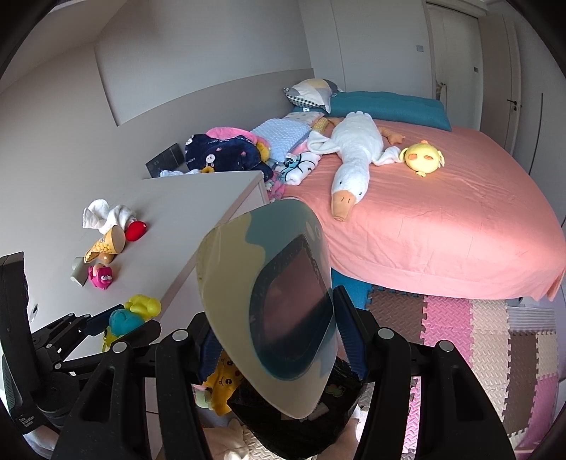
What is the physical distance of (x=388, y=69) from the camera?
1777 millimetres

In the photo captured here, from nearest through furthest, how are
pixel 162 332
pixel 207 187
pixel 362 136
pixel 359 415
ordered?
pixel 162 332 → pixel 207 187 → pixel 359 415 → pixel 362 136

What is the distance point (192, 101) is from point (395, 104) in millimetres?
1507

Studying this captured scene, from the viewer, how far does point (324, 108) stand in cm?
149.5

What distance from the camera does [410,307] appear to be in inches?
33.83

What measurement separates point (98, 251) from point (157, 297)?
0.179 m

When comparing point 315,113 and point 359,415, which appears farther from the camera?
point 315,113

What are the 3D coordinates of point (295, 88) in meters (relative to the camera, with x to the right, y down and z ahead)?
(0.105, -1.264, 1.514)

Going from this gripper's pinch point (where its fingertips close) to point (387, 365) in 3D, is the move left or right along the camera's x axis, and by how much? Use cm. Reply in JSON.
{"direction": "right", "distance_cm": 3.4}

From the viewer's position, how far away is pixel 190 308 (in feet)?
0.962

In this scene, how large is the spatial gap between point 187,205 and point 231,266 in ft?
1.232

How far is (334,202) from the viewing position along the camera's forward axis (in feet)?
2.398

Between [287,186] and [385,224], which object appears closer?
[385,224]

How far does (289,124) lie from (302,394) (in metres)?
1.171

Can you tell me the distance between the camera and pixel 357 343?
7.9 cm

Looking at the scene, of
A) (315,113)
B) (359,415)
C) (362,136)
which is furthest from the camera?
(315,113)

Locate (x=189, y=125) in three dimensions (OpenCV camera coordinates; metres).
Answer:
(-0.394, -0.476, 0.770)

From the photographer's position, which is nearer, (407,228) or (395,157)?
(407,228)

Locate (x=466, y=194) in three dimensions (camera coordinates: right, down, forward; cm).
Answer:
(80.0, -19.2, 68.0)

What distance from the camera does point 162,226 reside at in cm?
36.5

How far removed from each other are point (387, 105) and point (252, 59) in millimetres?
1086

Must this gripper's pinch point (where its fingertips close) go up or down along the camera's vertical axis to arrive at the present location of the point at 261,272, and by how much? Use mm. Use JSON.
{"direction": "up", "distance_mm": 24}

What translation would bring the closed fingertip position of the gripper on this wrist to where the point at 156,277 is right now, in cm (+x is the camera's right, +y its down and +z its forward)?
(-18.4, 2.0, 14.4)

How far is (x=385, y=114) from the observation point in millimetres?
1389

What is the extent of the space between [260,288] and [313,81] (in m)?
2.071

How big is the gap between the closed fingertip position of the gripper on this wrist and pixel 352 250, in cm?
77.2

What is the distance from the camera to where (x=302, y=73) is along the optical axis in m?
1.830
